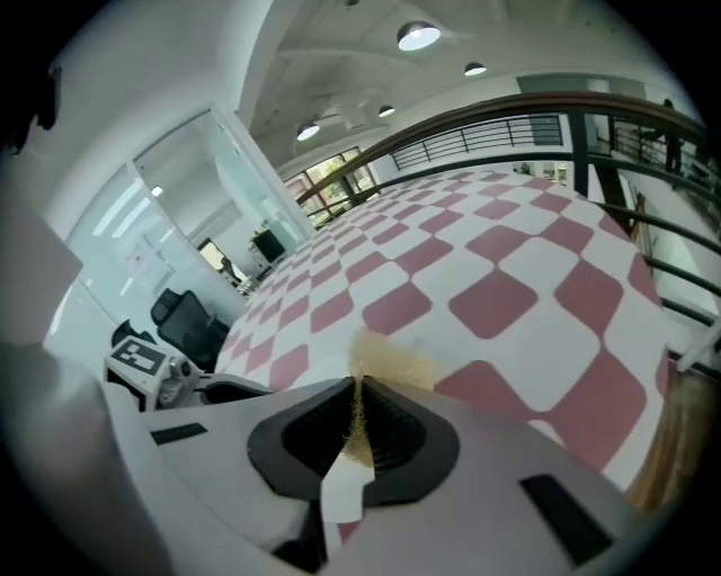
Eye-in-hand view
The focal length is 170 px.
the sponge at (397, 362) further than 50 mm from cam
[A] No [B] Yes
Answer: B
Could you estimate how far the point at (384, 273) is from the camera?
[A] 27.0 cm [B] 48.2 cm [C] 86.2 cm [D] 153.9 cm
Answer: A
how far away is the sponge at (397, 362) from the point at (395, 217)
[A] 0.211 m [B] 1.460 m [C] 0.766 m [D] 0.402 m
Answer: D
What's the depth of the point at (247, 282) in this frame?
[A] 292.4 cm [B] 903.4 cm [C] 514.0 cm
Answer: A
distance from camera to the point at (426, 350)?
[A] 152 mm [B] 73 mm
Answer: A
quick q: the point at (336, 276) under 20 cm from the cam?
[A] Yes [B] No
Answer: B
